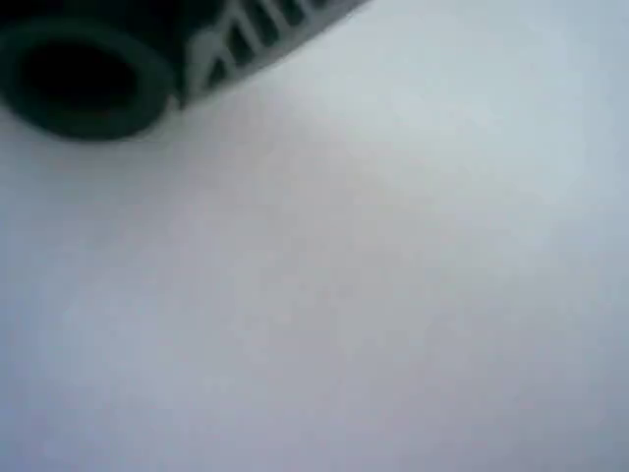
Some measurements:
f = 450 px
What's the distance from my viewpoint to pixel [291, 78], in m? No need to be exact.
About 0.11 metres.
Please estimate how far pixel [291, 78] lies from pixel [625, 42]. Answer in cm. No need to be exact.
About 8 centimetres.
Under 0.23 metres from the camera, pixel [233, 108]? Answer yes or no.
Yes.
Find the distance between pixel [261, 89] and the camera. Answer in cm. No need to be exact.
About 11 centimetres.
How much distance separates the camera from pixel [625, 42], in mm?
About 103 millimetres.
